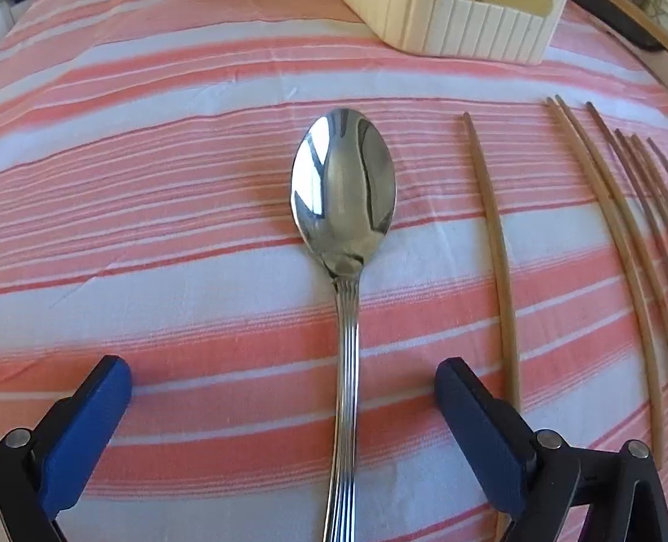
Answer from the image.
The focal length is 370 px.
Distance from the single chopstick seen at <498, 256> to the desk seen at <104, 220>? A rough figure will do. Tell me briefly. Answer: About 162 mm, straight-line.
Which is nearer to the camera, would you say: pixel <515, 111> or the single chopstick seen at <498, 256>? Tell me briefly. Answer: Looks like the single chopstick seen at <498, 256>.
What's the distance from my viewpoint to pixel <291, 220>? A rough figure will do. Tell me briefly. Answer: Roughly 138 mm.
how far the metal spoon seen at <346, 232> from pixel <272, 78>
A rough figure will do. Answer in a sentence. Answer: They're about 112 mm apart.
